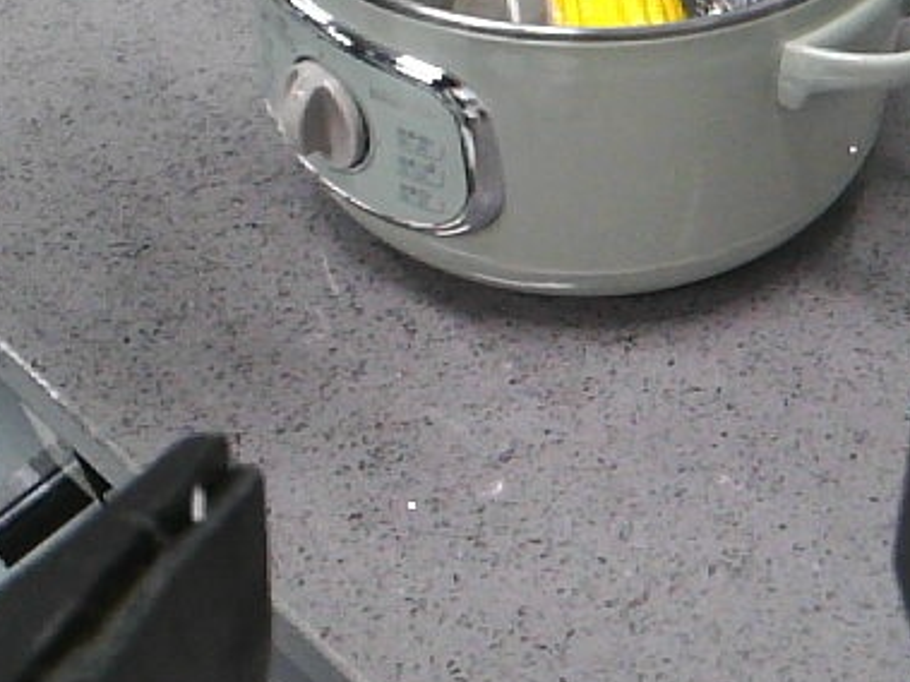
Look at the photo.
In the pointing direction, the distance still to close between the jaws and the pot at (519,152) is 25.3 centimetres.
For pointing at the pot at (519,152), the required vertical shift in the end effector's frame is down.
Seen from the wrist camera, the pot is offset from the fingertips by 1.5 centimetres to the left.
